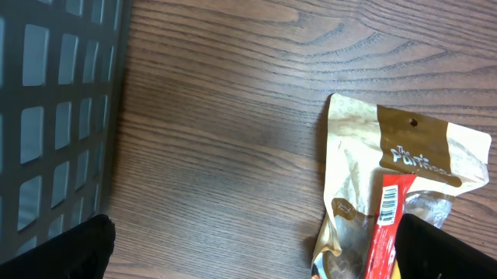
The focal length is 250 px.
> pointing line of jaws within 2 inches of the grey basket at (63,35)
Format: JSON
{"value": false}
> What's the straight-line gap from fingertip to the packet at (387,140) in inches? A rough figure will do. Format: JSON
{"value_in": 7}
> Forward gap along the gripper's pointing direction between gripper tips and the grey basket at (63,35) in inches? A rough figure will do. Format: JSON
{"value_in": 3}
